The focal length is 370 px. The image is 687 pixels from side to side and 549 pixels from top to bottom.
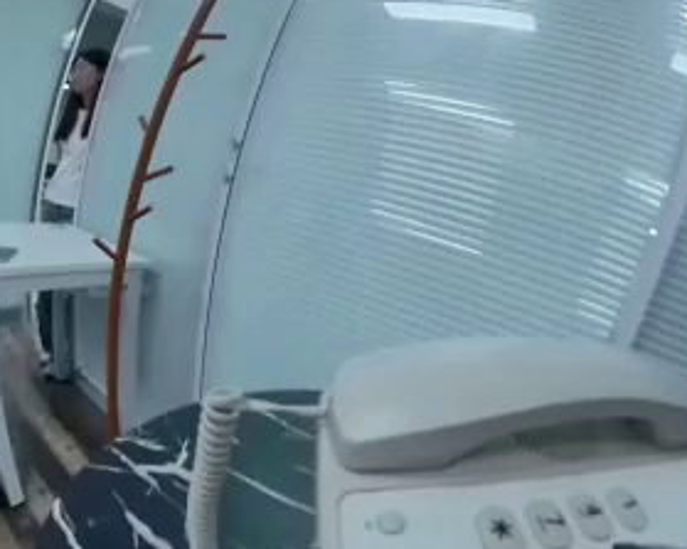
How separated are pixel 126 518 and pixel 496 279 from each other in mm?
737

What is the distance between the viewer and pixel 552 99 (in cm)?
70.2

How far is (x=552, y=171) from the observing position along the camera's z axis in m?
0.695

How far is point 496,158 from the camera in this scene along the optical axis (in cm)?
75.9

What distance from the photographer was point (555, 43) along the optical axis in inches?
27.70

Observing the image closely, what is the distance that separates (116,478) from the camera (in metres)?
0.397

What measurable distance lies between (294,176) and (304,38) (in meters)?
0.412

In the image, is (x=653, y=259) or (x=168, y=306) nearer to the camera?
(x=653, y=259)

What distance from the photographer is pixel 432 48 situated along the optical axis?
85.4 centimetres

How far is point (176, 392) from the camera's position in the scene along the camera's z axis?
4.224ft

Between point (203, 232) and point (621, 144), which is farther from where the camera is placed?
point (203, 232)

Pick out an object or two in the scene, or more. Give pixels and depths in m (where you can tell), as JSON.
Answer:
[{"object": "coat stand", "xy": [146, 176], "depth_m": 1.032}, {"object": "white desk", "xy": [28, 267]}]

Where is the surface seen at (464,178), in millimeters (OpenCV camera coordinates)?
(251, -217, 794)

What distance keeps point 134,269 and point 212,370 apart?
0.465 m

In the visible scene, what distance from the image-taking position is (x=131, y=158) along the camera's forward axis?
4.837 feet

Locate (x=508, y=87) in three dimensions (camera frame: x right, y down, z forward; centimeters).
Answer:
(33.1, -42.7, 75.4)

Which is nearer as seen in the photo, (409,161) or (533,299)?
(533,299)

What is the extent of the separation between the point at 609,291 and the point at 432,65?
2.148ft
